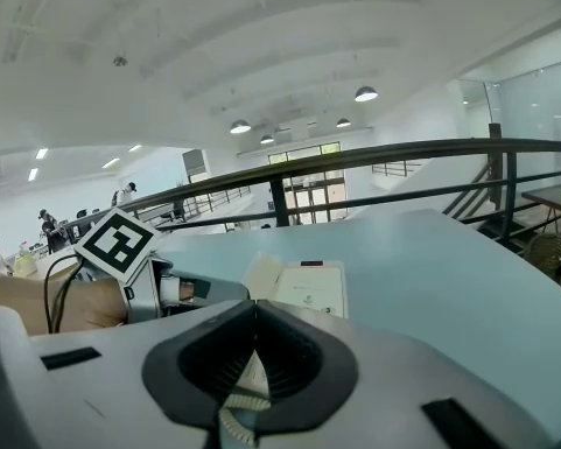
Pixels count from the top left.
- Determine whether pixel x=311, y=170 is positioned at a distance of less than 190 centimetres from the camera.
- Yes
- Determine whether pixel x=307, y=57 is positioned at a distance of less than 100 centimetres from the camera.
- No
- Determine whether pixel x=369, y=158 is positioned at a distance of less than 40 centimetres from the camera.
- No
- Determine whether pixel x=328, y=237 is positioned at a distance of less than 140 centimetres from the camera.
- Yes
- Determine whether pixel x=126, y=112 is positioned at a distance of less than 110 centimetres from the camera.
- No
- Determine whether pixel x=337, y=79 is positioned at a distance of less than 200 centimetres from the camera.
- No
